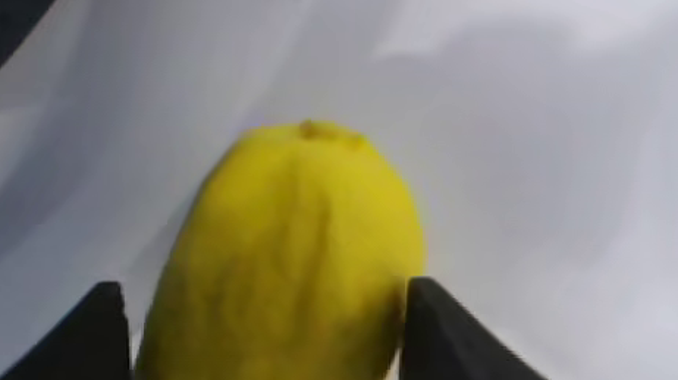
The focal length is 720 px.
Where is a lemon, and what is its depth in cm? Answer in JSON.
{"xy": [279, 323], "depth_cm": 10.8}
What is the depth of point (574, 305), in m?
0.133
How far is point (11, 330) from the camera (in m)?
0.168
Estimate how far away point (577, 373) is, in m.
0.131
